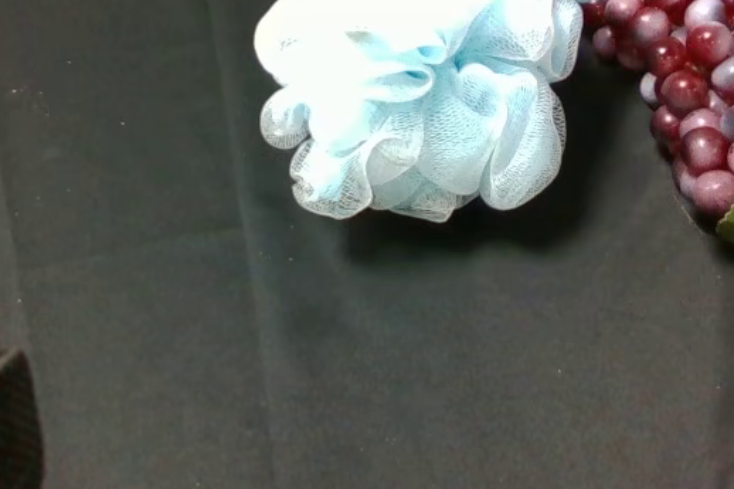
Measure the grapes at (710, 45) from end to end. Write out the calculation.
True size ≈ 1.8 cm
Opposite edges: (698, 26), (721, 61)
Size in the image = sqrt((721 - 698)^2 + (61 - 26)^2) = 42 px
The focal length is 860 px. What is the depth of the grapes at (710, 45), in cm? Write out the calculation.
Depth = focal length * true size / size in the image = 860 * 1.8 / 42 = 36.9 cm
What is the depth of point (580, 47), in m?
0.438
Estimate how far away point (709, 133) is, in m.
0.355
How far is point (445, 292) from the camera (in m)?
0.373
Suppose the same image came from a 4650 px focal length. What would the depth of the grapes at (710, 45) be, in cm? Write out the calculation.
Depth = focal length * true size / size in the image = 4650 * 1.8 / 42 = 199.3 cm
